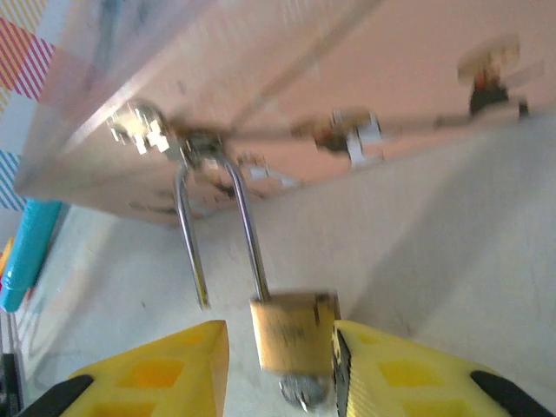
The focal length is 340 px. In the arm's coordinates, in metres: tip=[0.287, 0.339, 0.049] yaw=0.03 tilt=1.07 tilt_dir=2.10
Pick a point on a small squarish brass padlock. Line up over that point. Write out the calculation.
Small squarish brass padlock: pixel (294, 321)
Going straight down, the gripper lands at: (324, 341)
Error right in the picture: about -0.009 m
Error up in the picture: about 0.006 m
Picture right, in the arm's axes = (cos(yaw), sin(yaw)) = (cos(0.03), sin(0.03)) = (1.000, 0.030)
Picture up, in the arm's axes = (-sin(yaw), cos(yaw)) = (-0.030, 1.000)
Move = error right * picture right + error up * picture up = -0.009 * (1.000, 0.030) + 0.006 * (-0.030, 1.000) = (-0.009, 0.006) m
Target = tip + move = (0.287, 0.339) + (-0.009, 0.006) = (0.278, 0.345) m
Distance to move = sqrt((-0.009)^2 + 0.006^2) = 0.011 m
Lined up already (within 0.02 m)? 0.011 < 0.02, so yes
